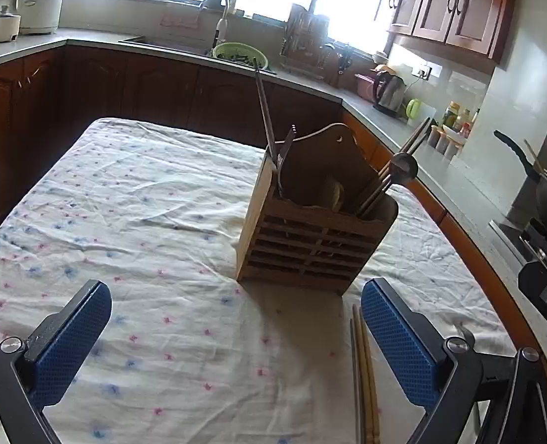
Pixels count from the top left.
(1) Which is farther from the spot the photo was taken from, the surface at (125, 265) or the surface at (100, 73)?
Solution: surface at (100, 73)
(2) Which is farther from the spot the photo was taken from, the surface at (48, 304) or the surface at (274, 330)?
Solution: surface at (274, 330)
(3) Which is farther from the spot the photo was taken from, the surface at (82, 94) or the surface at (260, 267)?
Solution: surface at (82, 94)
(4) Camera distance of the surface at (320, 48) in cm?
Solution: 158.8
